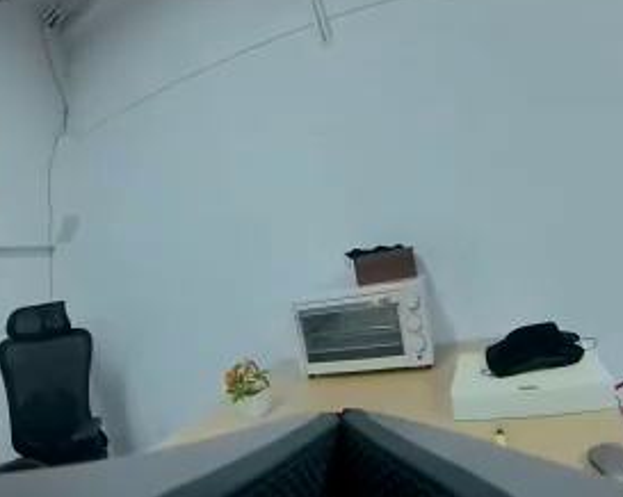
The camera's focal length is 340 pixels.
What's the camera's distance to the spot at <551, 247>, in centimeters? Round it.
101 centimeters

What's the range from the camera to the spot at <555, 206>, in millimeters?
1000 millimeters

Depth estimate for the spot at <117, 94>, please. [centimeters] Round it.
176 centimeters

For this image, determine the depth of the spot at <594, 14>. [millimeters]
895 millimeters

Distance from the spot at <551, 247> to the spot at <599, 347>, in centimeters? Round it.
41 centimeters

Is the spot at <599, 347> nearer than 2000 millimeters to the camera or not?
yes

